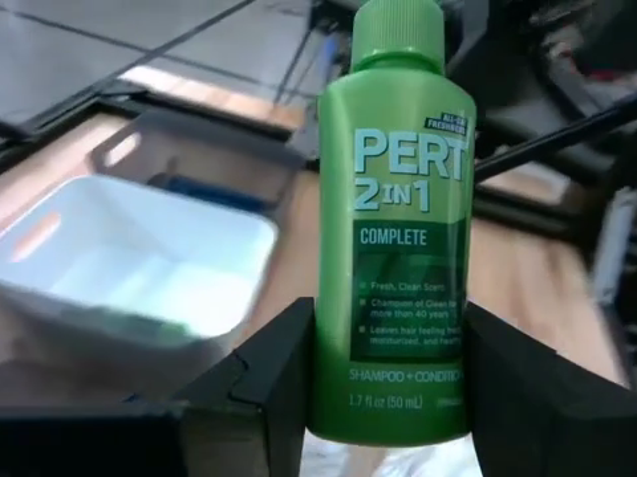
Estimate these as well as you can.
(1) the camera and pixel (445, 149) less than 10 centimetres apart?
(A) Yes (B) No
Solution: (A) Yes
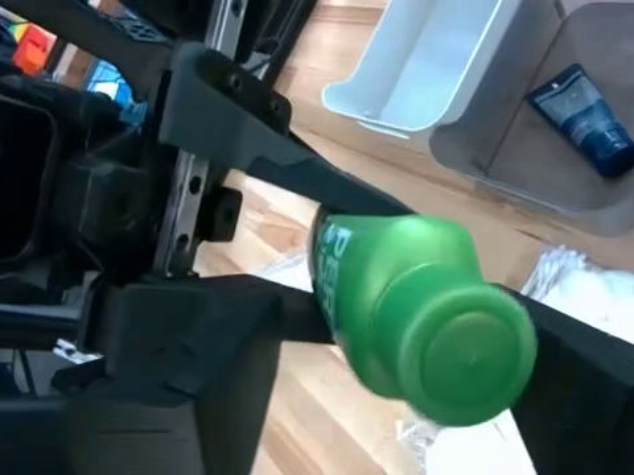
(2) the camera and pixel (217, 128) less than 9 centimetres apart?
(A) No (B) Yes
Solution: (A) No
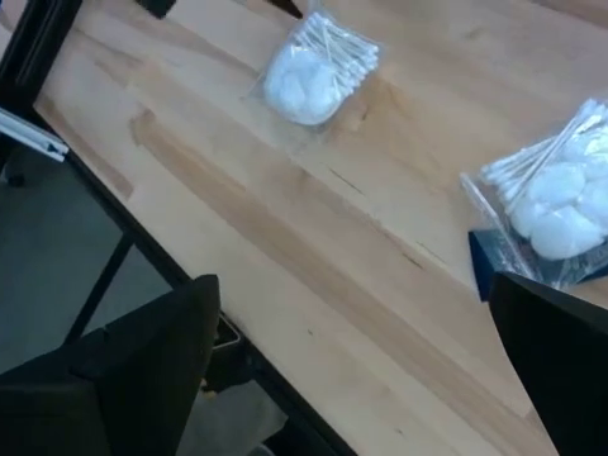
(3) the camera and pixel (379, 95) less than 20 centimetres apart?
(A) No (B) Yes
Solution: (A) No
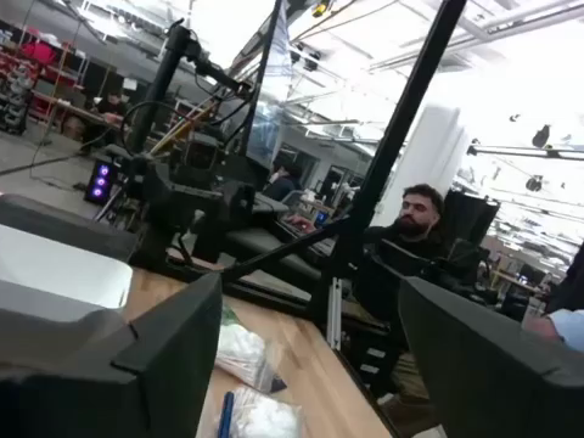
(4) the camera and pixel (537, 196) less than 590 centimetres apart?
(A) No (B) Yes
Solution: (B) Yes
